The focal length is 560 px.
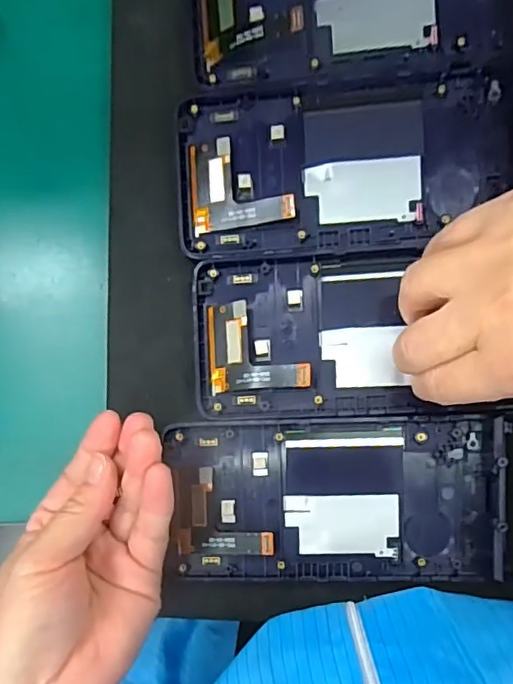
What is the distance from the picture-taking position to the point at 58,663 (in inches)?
7.92

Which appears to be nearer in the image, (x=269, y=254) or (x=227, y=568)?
(x=227, y=568)

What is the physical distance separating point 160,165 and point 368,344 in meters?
0.140

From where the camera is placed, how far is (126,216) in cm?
32.0

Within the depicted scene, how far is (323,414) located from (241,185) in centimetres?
12.1

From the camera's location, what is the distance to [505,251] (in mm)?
205

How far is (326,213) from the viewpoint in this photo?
0.303 meters

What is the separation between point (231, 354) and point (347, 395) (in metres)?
0.061

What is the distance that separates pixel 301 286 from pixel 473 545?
0.155 metres

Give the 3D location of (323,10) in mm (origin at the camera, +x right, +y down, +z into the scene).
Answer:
(33, -150, 331)

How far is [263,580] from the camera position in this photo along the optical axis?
10.23 inches

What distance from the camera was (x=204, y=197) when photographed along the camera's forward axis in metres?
0.312

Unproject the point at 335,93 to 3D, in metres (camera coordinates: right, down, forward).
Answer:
(0.039, -0.111, 0.318)

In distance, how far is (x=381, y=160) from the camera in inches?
12.20

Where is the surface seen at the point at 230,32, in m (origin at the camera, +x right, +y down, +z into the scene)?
(-0.012, -0.139, 0.328)

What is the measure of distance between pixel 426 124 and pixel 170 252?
138mm

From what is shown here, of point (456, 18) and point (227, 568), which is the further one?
point (456, 18)

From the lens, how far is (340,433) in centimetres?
27.5

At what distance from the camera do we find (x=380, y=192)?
0.304 m

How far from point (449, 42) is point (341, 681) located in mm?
297
